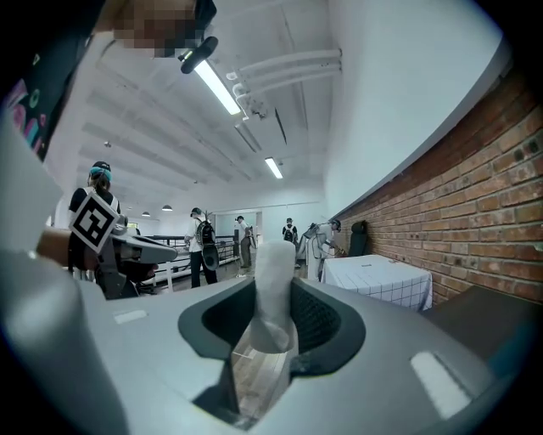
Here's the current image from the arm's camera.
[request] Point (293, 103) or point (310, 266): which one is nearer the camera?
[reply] point (293, 103)
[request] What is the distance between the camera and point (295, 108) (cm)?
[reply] 182
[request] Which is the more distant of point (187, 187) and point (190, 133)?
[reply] point (187, 187)
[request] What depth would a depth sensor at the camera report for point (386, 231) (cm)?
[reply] 97
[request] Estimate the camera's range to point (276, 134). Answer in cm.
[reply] 201
